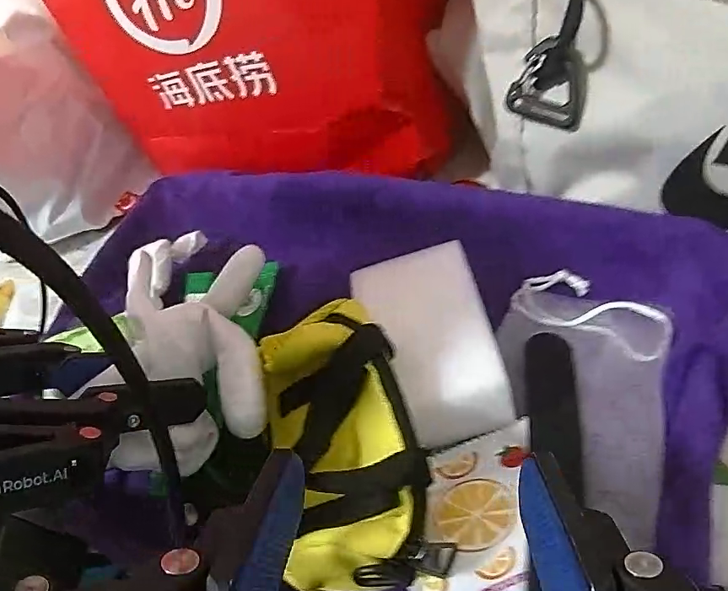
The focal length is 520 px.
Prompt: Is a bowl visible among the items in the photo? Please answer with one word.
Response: No

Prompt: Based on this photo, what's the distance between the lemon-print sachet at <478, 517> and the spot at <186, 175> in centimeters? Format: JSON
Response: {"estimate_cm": 26.6}

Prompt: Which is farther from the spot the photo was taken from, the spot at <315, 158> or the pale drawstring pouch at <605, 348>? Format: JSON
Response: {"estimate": "spot at <315, 158>"}

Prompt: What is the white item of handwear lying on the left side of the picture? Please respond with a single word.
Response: Glove

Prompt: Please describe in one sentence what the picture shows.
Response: A robot gripper with blue-lined jaws is positioned over a purple cloth holding a white glove, a yellow item with black straps, a white block, a fruit-printed packet and a pale drawstring pouch, with a red bag and a white bag behind them.

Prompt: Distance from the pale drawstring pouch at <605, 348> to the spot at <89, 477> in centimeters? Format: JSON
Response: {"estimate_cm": 18.9}

